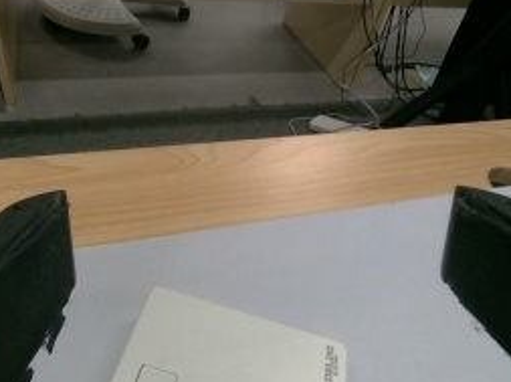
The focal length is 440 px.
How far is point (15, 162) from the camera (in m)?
0.290
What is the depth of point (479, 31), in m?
1.226
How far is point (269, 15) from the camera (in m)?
2.116
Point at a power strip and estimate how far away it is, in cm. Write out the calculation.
Location: (229, 374)
Edges: (122, 357), (346, 357)
Size in pixels = 346 − 122 = 224 px
Real size ≈ 8.8 cm
Distance = focal length × real size / size in pixels = 440 × 8.8 / 224 = 17.3 cm
